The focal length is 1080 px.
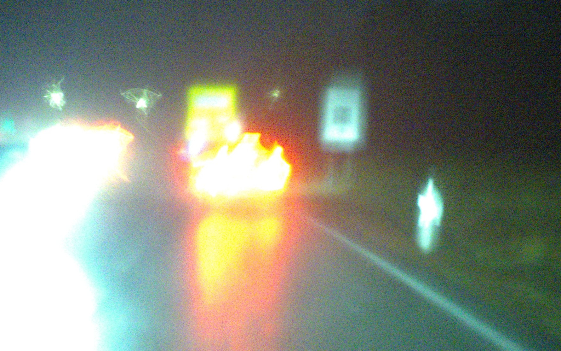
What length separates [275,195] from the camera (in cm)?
2581

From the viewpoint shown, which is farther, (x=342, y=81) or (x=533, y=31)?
(x=342, y=81)

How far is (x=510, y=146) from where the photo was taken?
97.8ft

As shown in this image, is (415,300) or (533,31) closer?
(415,300)

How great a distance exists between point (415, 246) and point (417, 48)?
19.9m

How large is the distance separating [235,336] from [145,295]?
291cm

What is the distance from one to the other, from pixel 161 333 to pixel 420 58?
27636 mm

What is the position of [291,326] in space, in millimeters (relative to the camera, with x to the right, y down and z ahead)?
(97, 1327, 9562)

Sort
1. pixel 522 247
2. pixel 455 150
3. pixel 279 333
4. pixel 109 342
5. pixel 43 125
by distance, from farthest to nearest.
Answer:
1. pixel 43 125
2. pixel 455 150
3. pixel 522 247
4. pixel 279 333
5. pixel 109 342

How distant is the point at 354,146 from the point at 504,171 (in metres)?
7.59

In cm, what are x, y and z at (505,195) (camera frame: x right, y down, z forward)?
(543, 49, 2602)

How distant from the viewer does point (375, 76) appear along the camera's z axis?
118 ft

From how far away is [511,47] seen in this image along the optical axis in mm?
27350

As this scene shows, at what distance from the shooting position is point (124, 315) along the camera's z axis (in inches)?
398

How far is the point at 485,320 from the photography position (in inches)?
389

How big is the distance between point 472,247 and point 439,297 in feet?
22.8

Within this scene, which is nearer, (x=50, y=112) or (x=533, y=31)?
(x=533, y=31)

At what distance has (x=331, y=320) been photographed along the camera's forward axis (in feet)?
32.3

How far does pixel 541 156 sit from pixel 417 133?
9.21m

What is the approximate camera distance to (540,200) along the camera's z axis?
78.8 feet

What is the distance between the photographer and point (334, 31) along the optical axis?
118 ft

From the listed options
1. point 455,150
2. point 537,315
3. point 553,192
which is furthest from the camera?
point 455,150

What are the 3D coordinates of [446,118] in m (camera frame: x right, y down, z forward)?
(5.48, -1.86, 35.69)
